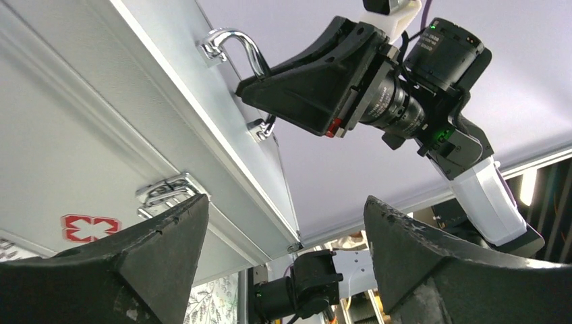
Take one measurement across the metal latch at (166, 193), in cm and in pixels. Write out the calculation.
True size ≈ 3.8 cm
Edges: (141, 204), (196, 182)
Size in the image = sqrt((196 - 141)^2 + (204 - 182)^2) = 59 px
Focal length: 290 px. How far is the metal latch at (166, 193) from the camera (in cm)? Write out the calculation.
Distance = focal length * true size / size in the image = 290 * 3.8 / 59 = 18.7 cm
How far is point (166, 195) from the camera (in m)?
0.18
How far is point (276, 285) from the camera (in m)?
0.49
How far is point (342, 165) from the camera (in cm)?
77.7
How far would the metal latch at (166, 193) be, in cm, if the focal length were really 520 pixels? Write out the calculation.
Distance = focal length * true size / size in the image = 520 * 3.8 / 59 = 33.5 cm
